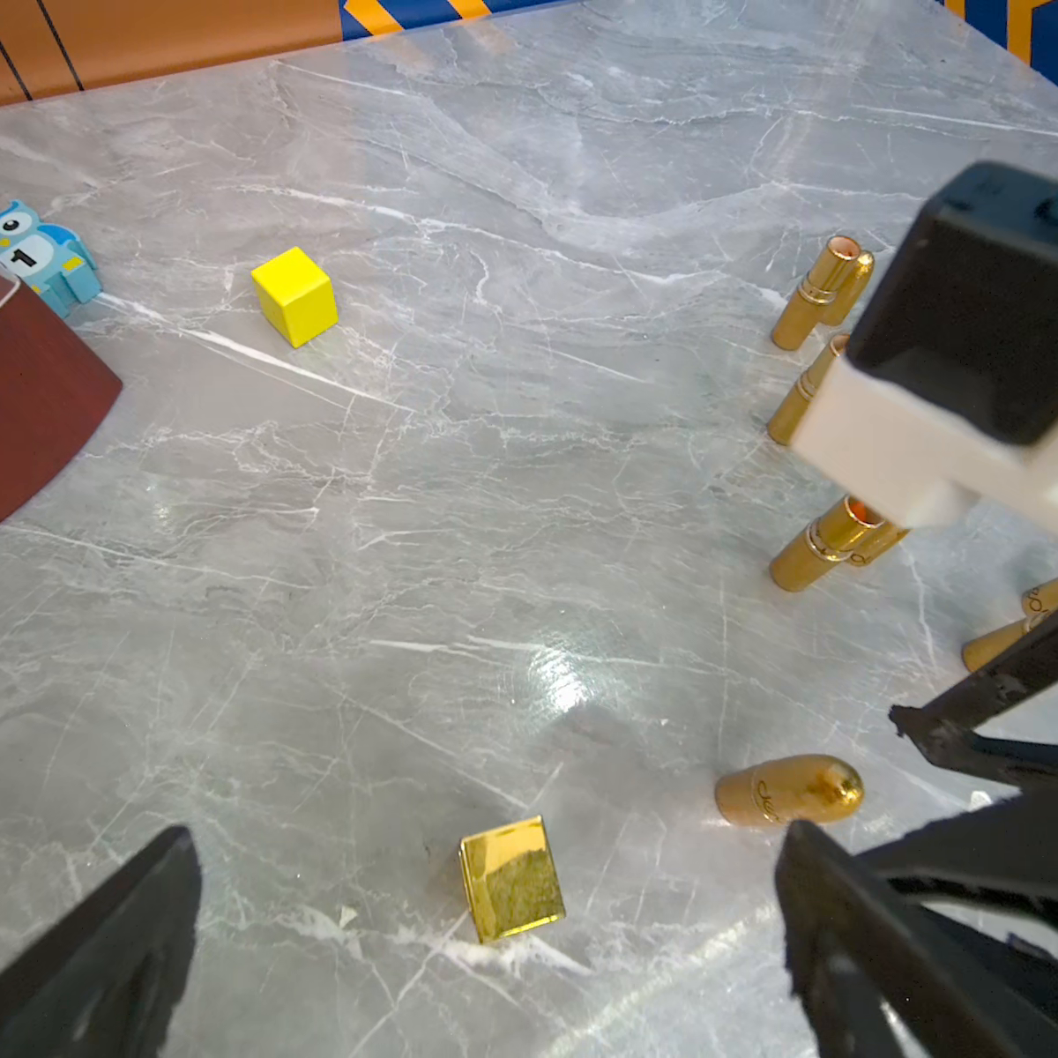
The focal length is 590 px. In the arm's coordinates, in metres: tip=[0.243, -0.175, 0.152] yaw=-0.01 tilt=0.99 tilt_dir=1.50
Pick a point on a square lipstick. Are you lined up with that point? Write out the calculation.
Square lipstick: pixel (511, 879)
Spot straight below the gripper: (473, 862)
Offset right in the image ≈ 0.010 m
Offset up in the image ≈ -0.004 m
Image right, in the arm's axes = (cos(yaw), sin(yaw)) = (cos(-0.01), sin(-0.01)) = (1.000, -0.010)
Image up, in the arm's axes = (-sin(yaw), cos(yaw)) = (0.010, 1.000)
Move = offset right * image right + offset up * image up = 0.010 * (1.000, -0.010) + (-0.004) * (0.010, 1.000) = (0.010, -0.004) m
New position = tip + move = (0.243, -0.175) + (0.010, -0.004) = (0.253, -0.179) m
Length of the move = sqrt(0.010^2 + (-0.004)^2) = 0.011 m
Lined up (within 0.02 m)? 0.011 < 0.02, so yes
